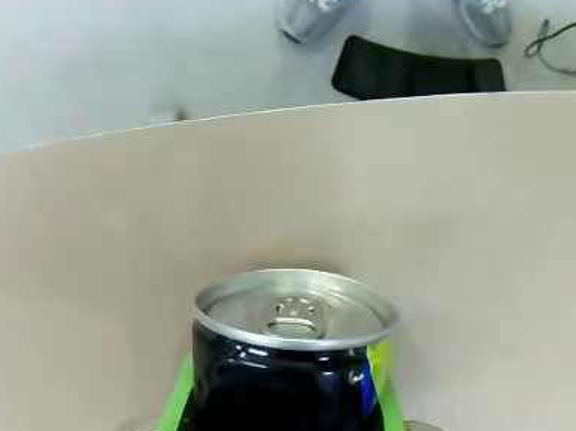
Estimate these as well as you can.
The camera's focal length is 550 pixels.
(1) I'd like the distance from the camera to the black can at pixel <288, 430>.
Solution: 12 cm
(2) Is the spot at <340, 382> or is the spot at <504, 125> the farther one from the camera?
Solution: the spot at <504, 125>
(3) Tell me the distance between the camera and the spot at <112, 362>.
Solution: 16 cm
(4) Looking at this photo, is the spot at <2, 355> or the spot at <466, 30> farther from where the picture was taken?
Solution: the spot at <466, 30>
(5) How far would I have to move to get from the spot at <340, 382> to the spot at <406, 244> in a straight line?
Solution: 5 cm
(6) If I'm looking through this camera, how far away is the spot at <534, 416>?
Solution: 18 cm
(7) What's the z-distance of the spot at <406, 244> from the camera?
Solution: 16 cm
